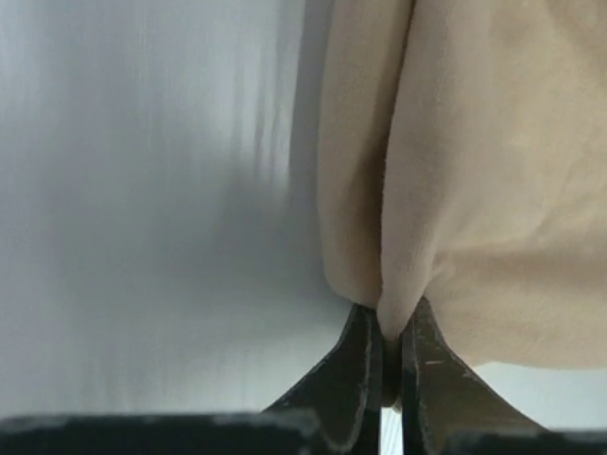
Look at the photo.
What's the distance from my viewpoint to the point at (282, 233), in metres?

0.136

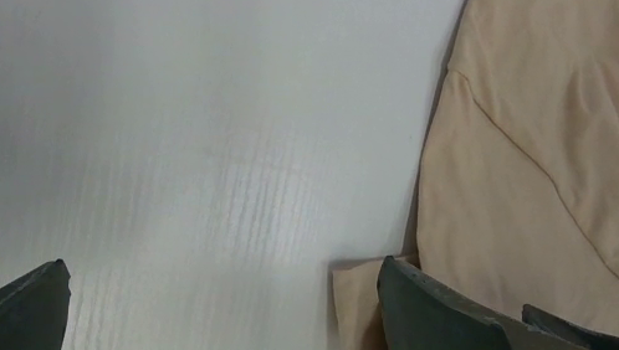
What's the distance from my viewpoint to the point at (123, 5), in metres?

0.176

